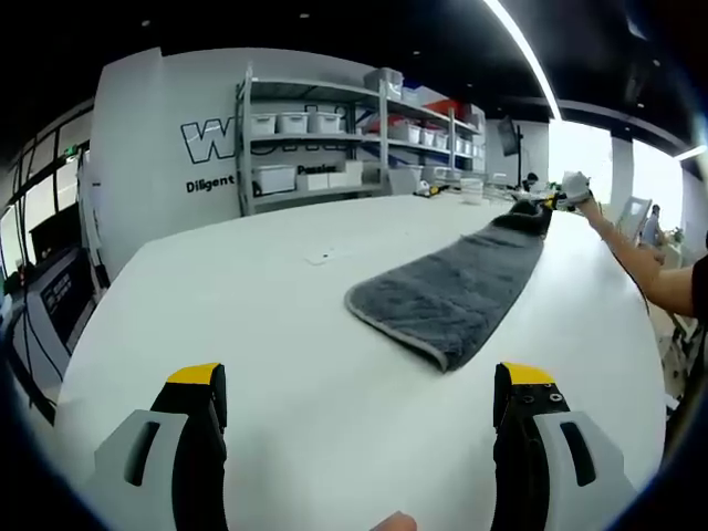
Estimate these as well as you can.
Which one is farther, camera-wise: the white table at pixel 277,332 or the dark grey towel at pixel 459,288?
dark grey towel
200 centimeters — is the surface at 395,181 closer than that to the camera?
no
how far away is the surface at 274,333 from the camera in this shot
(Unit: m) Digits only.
0.225
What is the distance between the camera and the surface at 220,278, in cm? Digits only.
34.3
